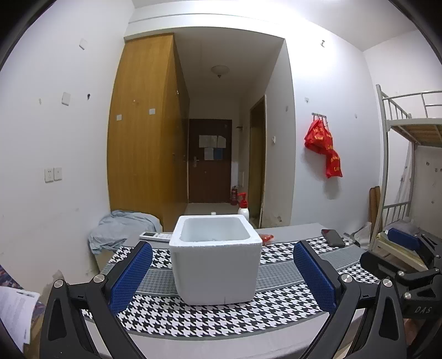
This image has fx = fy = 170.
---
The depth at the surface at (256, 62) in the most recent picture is 1.962m.
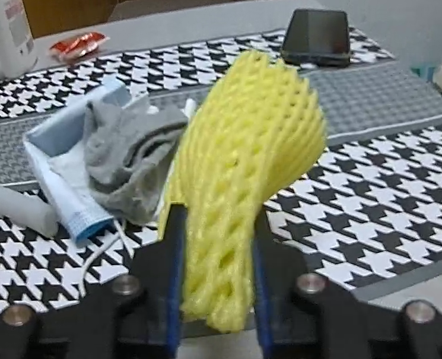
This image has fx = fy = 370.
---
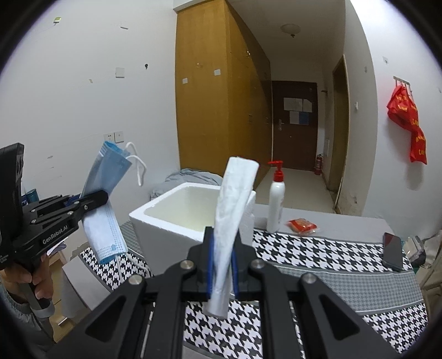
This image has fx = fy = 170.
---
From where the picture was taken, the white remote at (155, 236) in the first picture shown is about 0.631m away.
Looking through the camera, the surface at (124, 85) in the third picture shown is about 0.981m away.
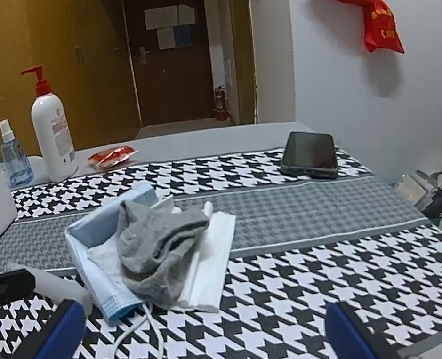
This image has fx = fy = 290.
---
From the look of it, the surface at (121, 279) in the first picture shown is 0.068m from the camera.
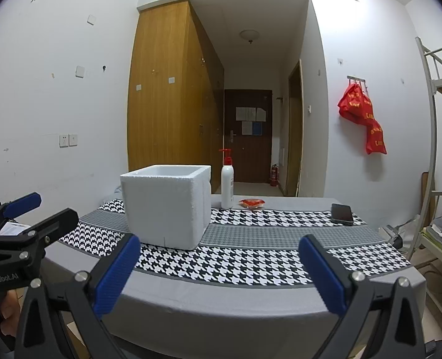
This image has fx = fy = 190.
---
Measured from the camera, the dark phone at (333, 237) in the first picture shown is 0.602m away.
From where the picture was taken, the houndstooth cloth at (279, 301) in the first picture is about 0.325m away.
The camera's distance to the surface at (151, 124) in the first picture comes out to 1.407m.
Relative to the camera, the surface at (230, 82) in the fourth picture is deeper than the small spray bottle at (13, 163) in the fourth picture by 2.784m.
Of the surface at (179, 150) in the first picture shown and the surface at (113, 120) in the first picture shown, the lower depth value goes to the surface at (113, 120) in the first picture shown.
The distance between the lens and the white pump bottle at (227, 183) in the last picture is 0.623m.
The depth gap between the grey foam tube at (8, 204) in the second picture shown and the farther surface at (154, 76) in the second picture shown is 0.152m.
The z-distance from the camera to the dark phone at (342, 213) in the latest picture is 0.535m.
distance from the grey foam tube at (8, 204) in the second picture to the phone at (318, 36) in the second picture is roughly 0.364m
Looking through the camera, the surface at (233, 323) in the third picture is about 0.217m away.
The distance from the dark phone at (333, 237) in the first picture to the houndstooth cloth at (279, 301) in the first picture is 0.445m.
